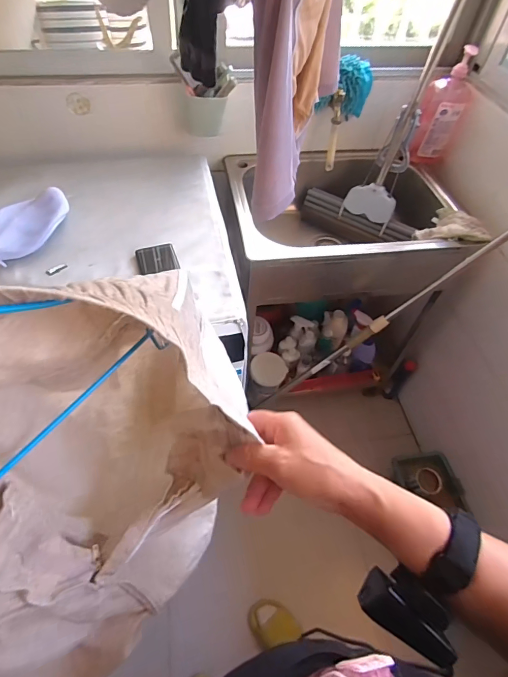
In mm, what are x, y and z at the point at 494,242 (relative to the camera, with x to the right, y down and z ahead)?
(539, -221, 888)

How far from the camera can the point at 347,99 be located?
98.8 cm

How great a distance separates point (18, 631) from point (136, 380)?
0.20 metres

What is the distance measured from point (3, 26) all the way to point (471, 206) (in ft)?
4.26

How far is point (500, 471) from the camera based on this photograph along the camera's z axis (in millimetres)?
1178

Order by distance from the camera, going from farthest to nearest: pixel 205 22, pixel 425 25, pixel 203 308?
1. pixel 425 25
2. pixel 203 308
3. pixel 205 22

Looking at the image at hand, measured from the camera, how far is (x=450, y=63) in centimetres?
103.0

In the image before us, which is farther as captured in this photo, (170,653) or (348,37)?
(348,37)

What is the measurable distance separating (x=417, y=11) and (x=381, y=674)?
1.77 metres

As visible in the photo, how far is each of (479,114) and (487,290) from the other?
0.45 m

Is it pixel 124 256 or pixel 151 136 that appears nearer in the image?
pixel 124 256

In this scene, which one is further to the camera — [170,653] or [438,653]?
[170,653]

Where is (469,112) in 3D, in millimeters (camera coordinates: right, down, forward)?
(563, -596, 1000)

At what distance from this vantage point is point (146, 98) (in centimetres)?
88.6

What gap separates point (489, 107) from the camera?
934mm

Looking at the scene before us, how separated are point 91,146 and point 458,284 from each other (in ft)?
3.49

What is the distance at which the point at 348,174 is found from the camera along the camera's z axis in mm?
1074

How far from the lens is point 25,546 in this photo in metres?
0.26

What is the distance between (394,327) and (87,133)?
3.646 feet

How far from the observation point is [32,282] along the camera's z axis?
69.7 cm

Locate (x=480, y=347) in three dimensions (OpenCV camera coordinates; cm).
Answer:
(62.2, 1.8, 111.2)

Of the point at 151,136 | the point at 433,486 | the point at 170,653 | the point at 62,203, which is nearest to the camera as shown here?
the point at 62,203

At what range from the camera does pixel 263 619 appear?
1.10 m
